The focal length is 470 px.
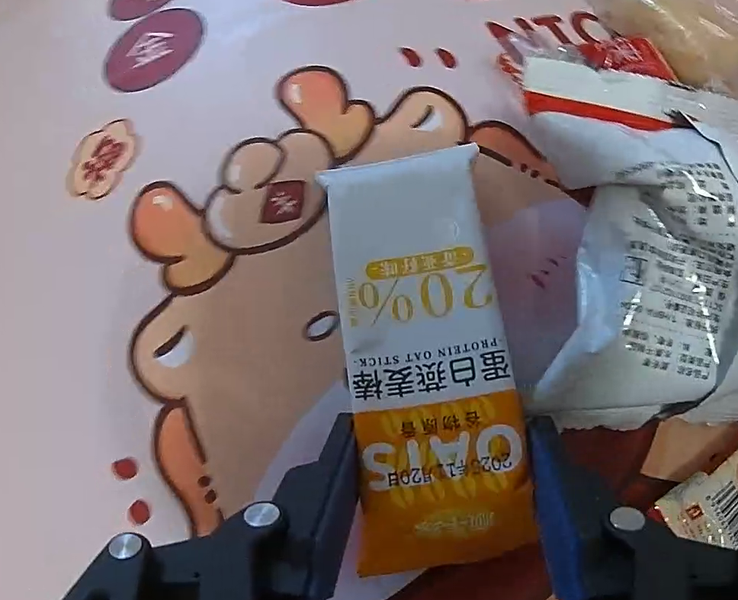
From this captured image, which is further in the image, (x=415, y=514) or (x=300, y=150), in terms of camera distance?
(x=300, y=150)

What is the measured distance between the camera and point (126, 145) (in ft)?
0.555

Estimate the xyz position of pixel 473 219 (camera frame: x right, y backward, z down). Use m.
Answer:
(0.028, -0.122, -0.022)

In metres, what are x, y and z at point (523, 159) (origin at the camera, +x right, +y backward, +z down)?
(0.055, -0.159, -0.052)

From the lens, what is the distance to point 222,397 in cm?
13.5

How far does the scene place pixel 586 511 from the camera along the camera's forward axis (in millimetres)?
71

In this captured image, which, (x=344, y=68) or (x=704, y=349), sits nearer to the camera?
(x=704, y=349)

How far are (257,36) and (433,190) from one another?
5.08 inches

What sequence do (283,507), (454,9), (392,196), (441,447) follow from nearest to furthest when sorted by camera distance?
(283,507) → (441,447) → (392,196) → (454,9)

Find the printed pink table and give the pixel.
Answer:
(21, 290)

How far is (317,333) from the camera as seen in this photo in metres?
0.141

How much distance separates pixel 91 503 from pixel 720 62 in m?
0.286

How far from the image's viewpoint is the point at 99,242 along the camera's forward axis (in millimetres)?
155

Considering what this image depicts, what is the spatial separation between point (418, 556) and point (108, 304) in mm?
127

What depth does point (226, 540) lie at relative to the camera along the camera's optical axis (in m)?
0.070

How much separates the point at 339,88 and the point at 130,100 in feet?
0.316

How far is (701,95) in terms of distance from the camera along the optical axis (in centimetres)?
10.1

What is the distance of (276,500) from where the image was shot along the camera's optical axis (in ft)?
0.284
